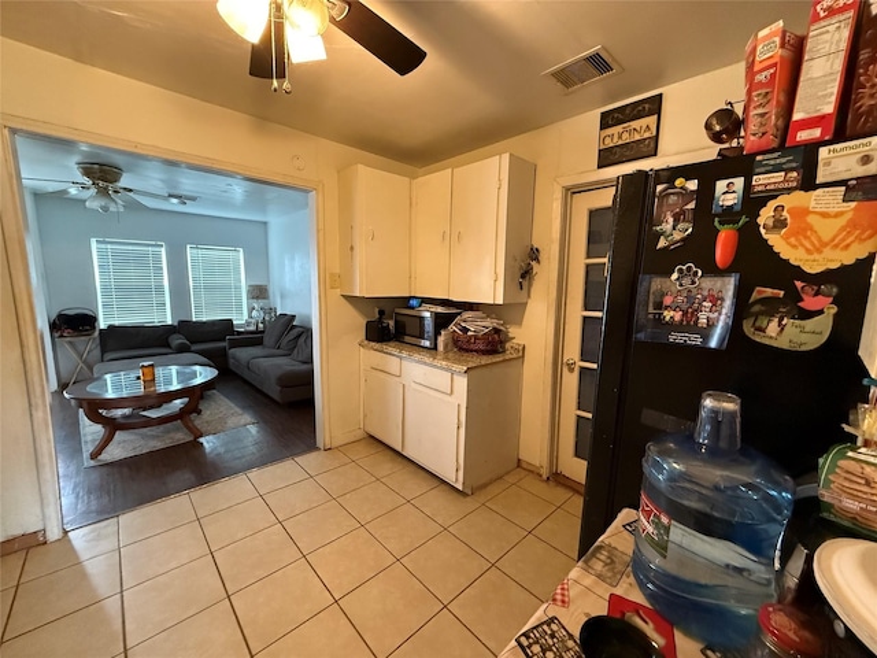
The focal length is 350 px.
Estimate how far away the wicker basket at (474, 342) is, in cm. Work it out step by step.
Endpoints: (452, 343), (504, 343)
Physical size ≈ 36.4 cm
Size in pixels = 504 - 452 = 52 px
Depth = focal length × physical size / size in pixels = 350 × 36.4 / 52 = 245.0 cm
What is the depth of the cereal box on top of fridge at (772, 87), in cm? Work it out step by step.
Endpoints: (779, 20), (757, 153)
Physical size ≈ 30.0 cm
Size in pixels = √((779 - 757)² + (153 - 20)²) = 135 px
Depth = focal length × physical size / size in pixels = 350 × 30.0 / 135 = 77.8 cm
